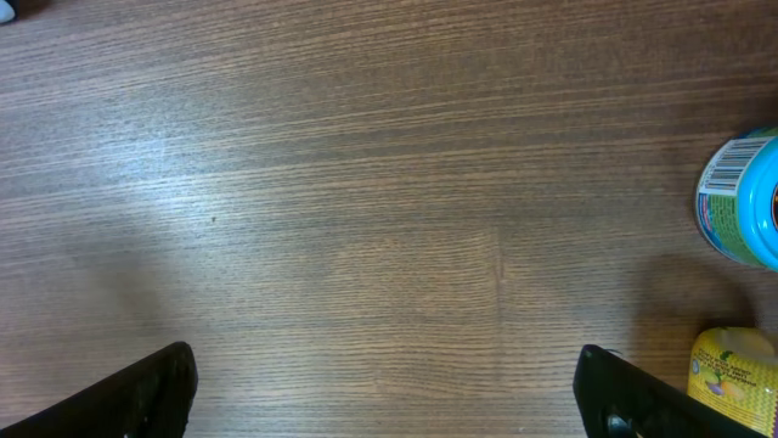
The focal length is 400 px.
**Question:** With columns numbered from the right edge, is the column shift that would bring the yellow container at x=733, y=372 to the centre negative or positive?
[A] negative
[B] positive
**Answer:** B

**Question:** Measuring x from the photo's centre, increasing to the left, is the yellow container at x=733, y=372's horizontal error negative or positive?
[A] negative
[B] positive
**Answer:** A

